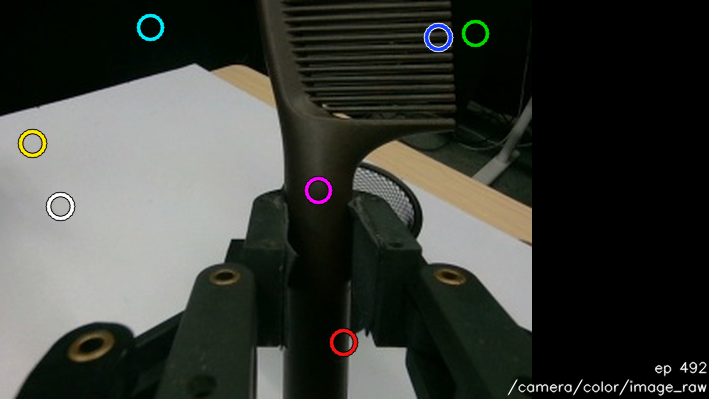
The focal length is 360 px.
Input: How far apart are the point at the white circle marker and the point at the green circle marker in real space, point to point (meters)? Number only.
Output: 1.690
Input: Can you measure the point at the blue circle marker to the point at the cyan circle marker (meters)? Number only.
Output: 1.359
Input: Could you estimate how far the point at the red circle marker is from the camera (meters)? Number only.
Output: 0.097
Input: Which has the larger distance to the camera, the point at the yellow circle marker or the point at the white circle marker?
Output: point at the yellow circle marker
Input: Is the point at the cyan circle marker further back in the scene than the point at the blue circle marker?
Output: Yep.
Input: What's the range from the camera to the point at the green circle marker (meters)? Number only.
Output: 1.457
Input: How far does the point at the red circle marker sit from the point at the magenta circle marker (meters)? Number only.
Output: 0.042
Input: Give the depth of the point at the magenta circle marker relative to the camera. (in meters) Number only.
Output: 0.091
